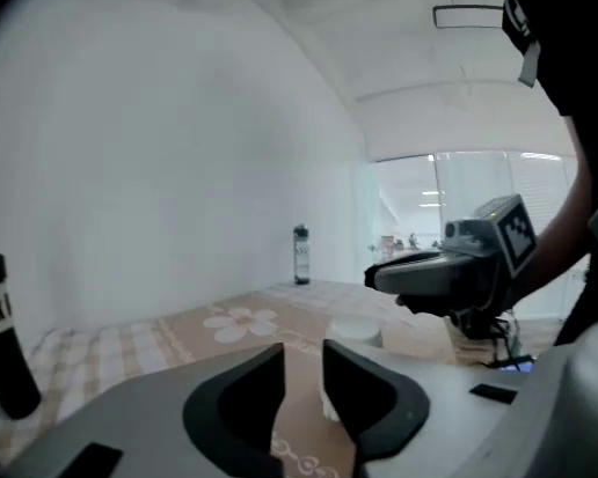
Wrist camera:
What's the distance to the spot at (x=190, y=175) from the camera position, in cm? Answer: 46.9 centimetres.
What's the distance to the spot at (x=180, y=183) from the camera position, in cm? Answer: 44.5 centimetres.
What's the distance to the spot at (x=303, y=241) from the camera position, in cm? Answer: 74.8 centimetres.
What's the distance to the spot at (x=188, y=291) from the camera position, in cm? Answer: 45.1 centimetres.
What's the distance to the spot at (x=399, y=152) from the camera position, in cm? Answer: 228.7 centimetres.
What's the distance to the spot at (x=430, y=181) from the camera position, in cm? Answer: 226.2 centimetres.
